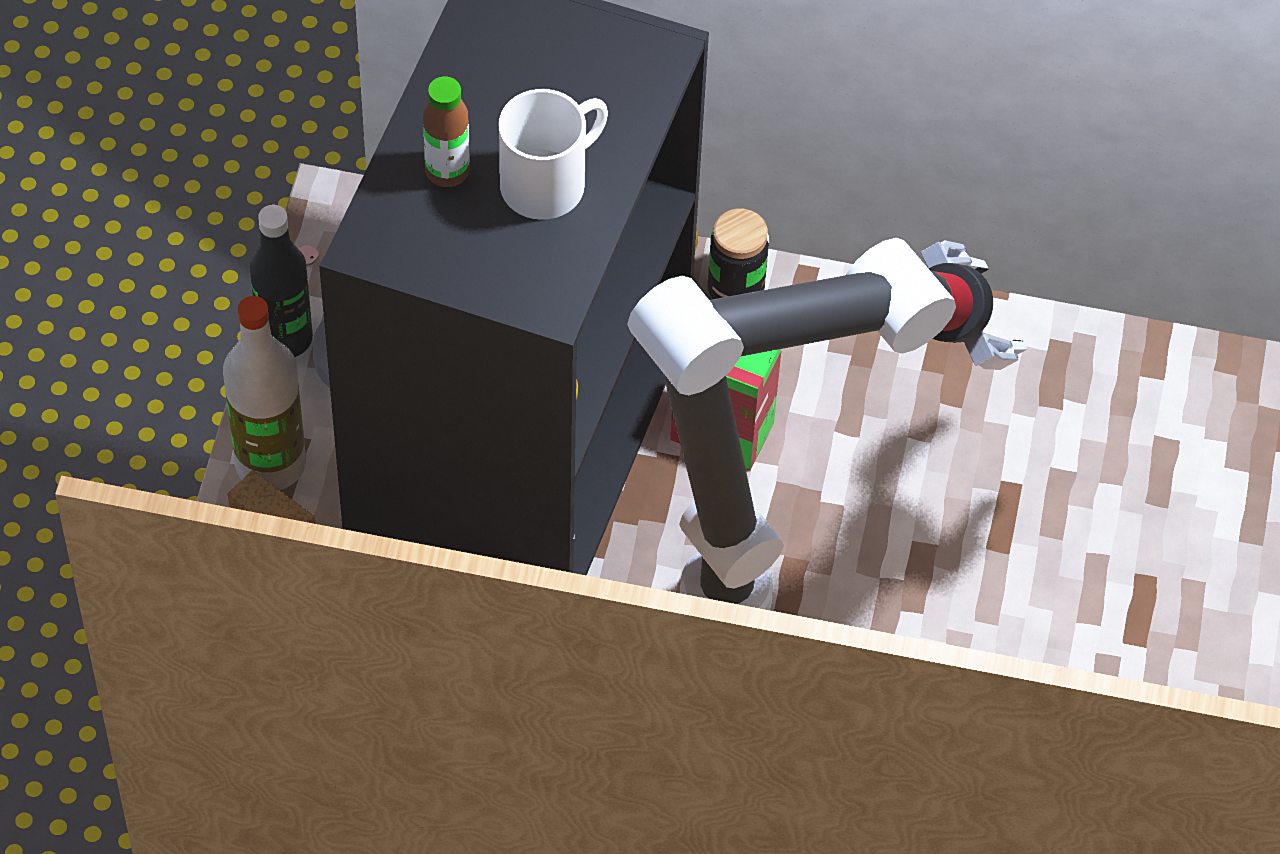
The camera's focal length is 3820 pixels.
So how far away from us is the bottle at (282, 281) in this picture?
roughly 13.2 feet
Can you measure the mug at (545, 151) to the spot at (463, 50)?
roughly 0.5 feet
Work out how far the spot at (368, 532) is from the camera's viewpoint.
roughly 13.1 feet
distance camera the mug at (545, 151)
roughly 12.0 feet
